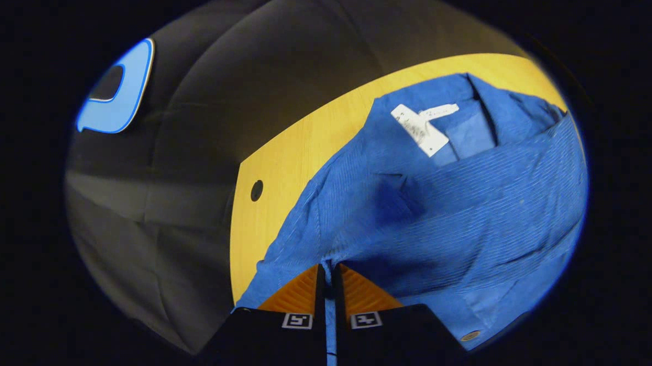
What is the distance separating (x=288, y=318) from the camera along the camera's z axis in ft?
0.193

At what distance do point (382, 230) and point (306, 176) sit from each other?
169 millimetres

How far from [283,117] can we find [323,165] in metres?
0.192

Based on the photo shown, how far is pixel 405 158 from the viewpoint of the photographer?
183 mm

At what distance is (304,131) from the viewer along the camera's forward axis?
0.341 meters

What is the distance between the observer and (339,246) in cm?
18.6

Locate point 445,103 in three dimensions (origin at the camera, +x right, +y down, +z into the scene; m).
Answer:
(0.153, -0.119, 0.165)

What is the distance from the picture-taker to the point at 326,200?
0.773 feet

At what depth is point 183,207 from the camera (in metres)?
0.565

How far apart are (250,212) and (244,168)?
0.177m

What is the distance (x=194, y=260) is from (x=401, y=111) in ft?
3.038

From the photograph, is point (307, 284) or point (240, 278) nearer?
point (307, 284)

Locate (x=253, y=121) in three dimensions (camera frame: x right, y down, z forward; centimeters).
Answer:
(-16.1, -15.9, 34.9)

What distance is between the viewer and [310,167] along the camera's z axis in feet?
0.964

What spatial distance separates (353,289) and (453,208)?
119 millimetres

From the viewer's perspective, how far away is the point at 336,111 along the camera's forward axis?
300mm

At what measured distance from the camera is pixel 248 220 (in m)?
0.374

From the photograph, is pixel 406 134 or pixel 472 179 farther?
pixel 406 134

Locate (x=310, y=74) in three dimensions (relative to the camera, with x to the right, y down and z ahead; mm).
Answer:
(-25, -214, 251)

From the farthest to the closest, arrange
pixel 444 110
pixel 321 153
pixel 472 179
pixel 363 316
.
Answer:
pixel 321 153, pixel 444 110, pixel 472 179, pixel 363 316

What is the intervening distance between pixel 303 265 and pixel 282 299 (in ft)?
0.465

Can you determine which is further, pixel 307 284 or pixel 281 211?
pixel 281 211

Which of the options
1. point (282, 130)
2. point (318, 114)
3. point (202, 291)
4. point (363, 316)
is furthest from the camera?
point (202, 291)
